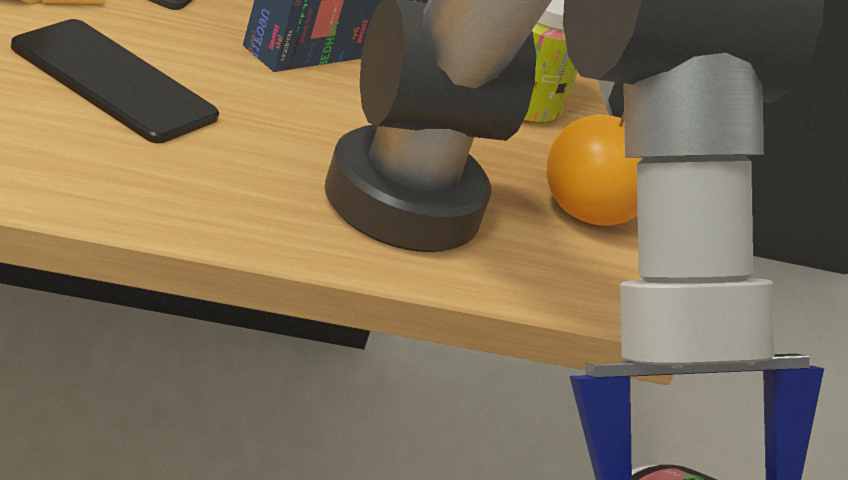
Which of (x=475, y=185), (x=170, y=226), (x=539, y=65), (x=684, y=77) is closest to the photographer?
(x=684, y=77)

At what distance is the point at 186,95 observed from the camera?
4.321 feet

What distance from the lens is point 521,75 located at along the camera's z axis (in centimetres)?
120.8

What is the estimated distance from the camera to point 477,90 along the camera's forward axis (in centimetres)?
120.1

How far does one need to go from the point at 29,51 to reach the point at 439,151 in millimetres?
297

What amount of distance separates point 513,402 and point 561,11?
0.983 metres

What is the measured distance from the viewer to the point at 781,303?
2.678m

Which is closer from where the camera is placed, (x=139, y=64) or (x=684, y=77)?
(x=684, y=77)

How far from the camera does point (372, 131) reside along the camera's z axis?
1292 mm

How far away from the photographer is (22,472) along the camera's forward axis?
1.964 m

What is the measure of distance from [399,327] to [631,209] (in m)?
0.202

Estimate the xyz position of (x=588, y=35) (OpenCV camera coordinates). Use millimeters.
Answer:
(74, -92, 866)

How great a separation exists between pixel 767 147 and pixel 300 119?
142.7 cm

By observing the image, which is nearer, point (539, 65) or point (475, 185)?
point (475, 185)

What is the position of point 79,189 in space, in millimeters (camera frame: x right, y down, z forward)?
(-215, -31, 1200)

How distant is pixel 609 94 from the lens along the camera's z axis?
3.074 meters

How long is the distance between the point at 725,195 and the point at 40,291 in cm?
149.2

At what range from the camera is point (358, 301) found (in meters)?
1.199

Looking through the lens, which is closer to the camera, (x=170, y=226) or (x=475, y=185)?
(x=170, y=226)

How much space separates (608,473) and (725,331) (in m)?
0.083

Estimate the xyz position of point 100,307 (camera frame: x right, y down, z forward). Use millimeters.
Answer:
(-375, 78, 2231)

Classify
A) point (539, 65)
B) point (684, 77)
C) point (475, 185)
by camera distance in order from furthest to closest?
point (539, 65), point (475, 185), point (684, 77)

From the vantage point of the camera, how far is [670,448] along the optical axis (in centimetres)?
231.7
